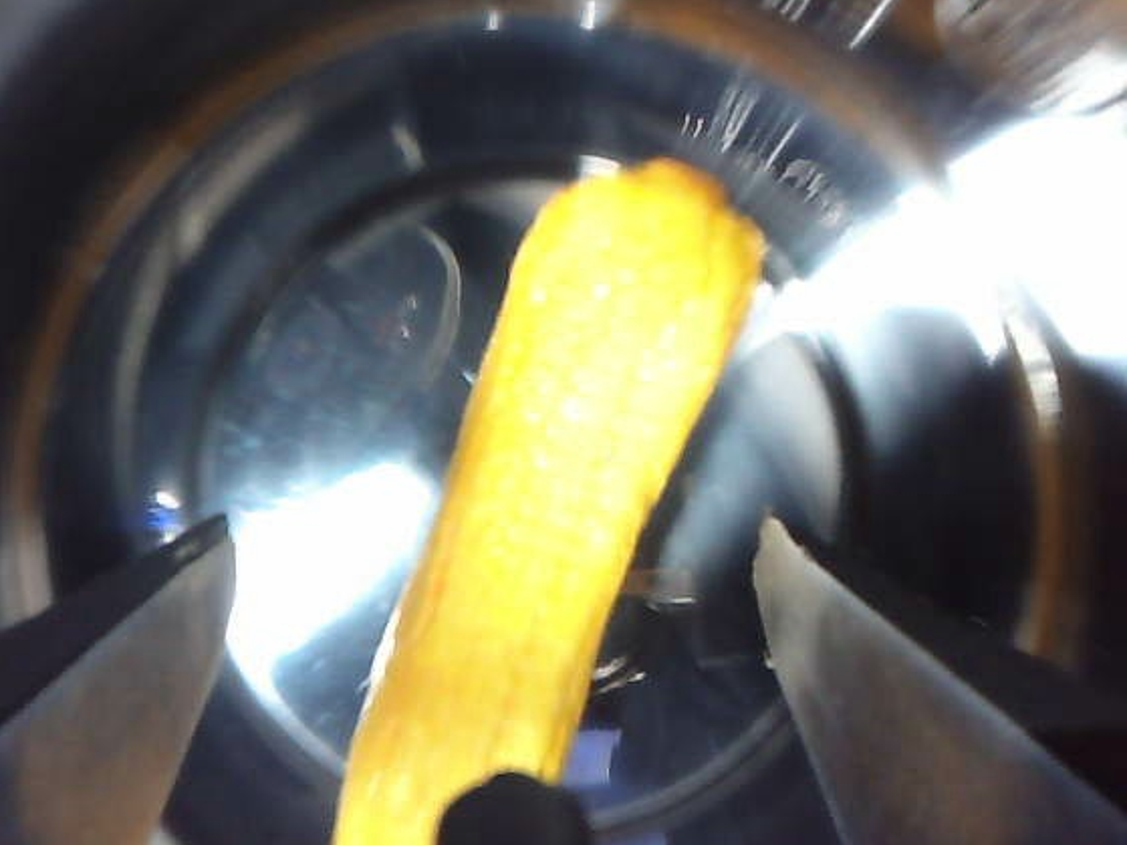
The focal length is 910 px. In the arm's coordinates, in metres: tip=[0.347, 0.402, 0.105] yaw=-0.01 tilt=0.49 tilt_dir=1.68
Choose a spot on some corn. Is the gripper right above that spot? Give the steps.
Corn: pixel (575, 487)
Spot straight below the gripper: (497, 537)
Offset right in the image ≈ 0.011 m
Offset up in the image ≈ 0.008 m
Image right, in the arm's axes = (cos(yaw), sin(yaw)) = (cos(-0.01), sin(-0.01)) = (1.000, -0.010)
Image up, in the arm's axes = (-sin(yaw), cos(yaw)) = (0.010, 1.000)
Move = offset right × image right + offset up × image up = 0.011 × (1.000, -0.010) + 0.008 × (0.010, 1.000) = (0.011, 0.008) m
Target = tip + move = (0.347, 0.402) + (0.011, 0.008) = (0.358, 0.410) m
Length of the move = √(0.011² + 0.008²) = 0.014 m
Lined up (within 0.02 m)? 0.014 < 0.02, so yes
